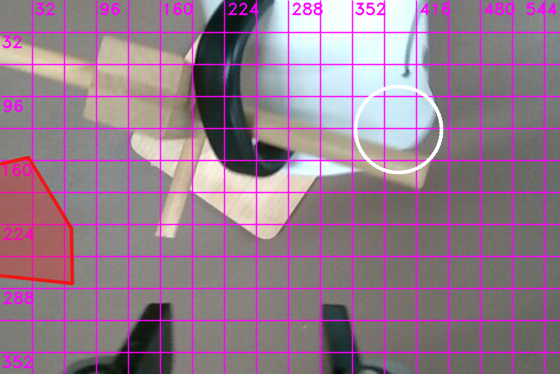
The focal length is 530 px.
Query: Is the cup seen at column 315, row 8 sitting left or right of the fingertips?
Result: Right
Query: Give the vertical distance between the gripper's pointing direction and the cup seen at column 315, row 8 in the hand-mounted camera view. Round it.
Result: Up by 4 inches
